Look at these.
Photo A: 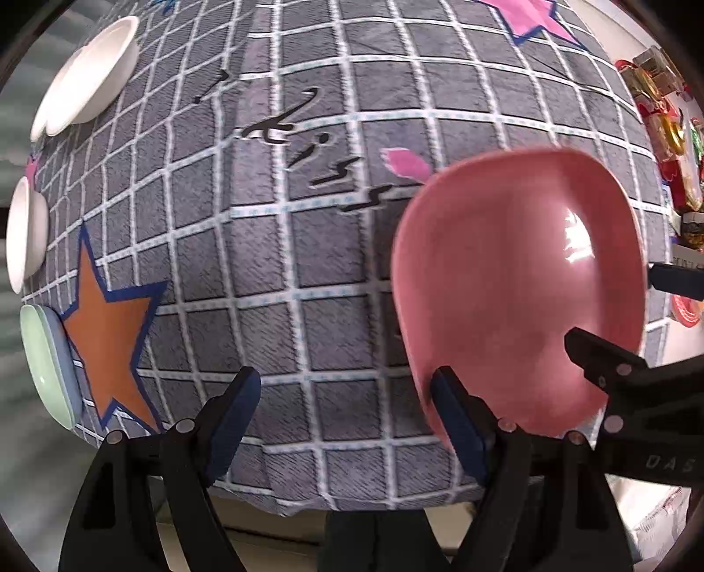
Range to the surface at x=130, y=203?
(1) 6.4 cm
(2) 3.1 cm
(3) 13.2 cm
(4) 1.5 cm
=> 3
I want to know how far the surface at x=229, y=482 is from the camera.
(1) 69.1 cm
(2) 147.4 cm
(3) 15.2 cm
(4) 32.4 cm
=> 3
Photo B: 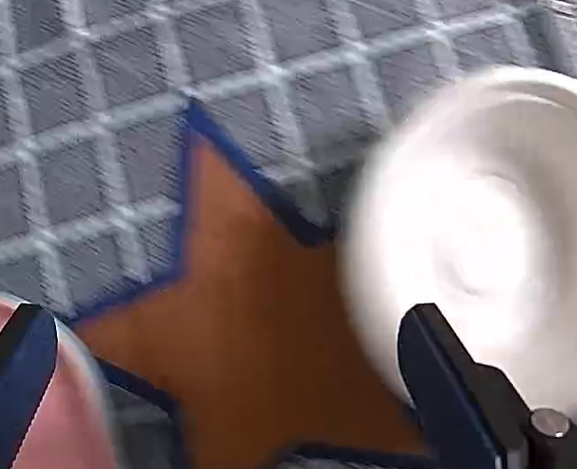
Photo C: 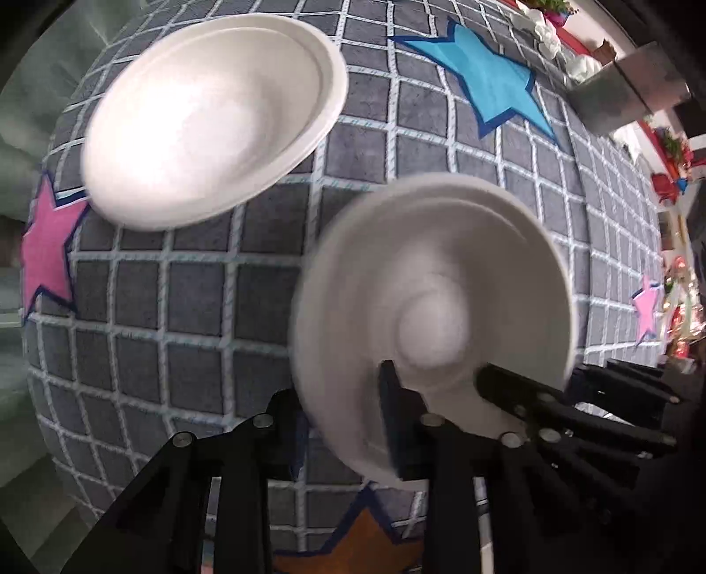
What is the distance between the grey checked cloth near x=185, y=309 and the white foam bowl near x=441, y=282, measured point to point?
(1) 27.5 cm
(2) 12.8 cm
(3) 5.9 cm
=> 2
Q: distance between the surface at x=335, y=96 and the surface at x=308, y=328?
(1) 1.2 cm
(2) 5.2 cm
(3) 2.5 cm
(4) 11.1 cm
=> 4
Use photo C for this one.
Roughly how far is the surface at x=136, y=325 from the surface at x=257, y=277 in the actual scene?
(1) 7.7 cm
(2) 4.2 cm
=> 1
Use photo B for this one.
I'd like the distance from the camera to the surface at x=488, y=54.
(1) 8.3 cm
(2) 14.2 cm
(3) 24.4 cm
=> 3
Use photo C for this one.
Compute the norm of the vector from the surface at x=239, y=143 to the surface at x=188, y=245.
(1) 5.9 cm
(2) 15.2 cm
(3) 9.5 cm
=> 1
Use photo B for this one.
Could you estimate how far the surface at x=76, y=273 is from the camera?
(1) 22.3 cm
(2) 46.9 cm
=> 1
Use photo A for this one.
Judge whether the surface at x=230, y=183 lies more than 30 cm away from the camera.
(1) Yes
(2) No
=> 2
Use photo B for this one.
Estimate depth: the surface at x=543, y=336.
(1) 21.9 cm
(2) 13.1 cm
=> 1
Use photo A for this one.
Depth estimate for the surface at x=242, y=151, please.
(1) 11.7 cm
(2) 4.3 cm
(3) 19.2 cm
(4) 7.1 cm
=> 1
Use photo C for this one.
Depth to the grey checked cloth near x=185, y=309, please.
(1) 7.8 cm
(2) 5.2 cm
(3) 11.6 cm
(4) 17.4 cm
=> 3
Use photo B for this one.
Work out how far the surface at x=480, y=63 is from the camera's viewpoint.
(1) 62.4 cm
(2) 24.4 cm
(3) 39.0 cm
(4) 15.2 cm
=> 2
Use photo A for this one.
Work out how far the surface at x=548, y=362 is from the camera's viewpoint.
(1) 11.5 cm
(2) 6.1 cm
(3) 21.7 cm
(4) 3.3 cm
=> 1
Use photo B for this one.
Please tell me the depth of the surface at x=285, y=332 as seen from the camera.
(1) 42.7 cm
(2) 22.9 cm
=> 2
